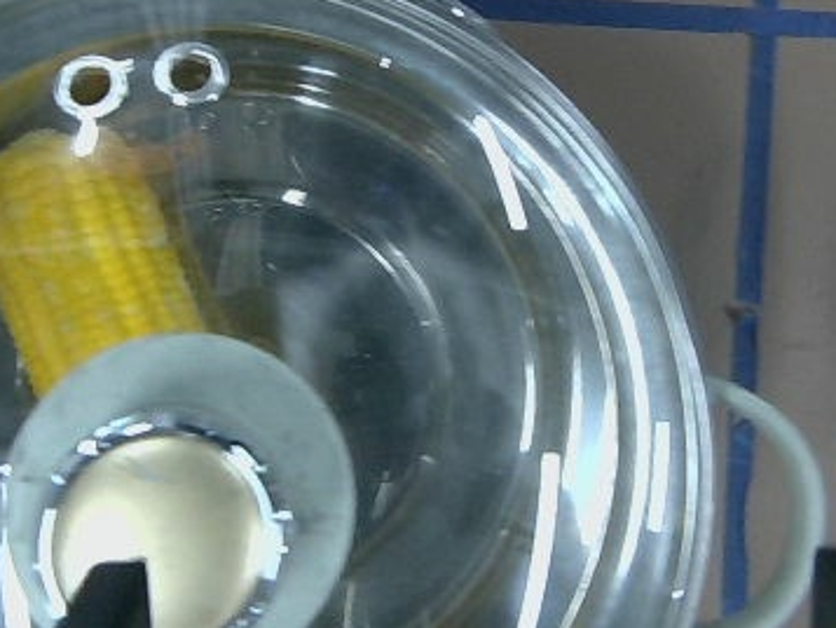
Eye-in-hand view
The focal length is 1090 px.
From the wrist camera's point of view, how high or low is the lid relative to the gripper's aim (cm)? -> up by 1.0 centimetres
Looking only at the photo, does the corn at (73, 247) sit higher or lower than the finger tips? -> higher
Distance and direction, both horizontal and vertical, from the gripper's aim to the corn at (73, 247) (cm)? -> left by 9.7 centimetres, up by 2.6 centimetres
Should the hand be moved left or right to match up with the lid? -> left
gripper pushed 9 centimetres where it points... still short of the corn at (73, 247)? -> yes
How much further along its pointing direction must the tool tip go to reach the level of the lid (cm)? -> 19.7 centimetres
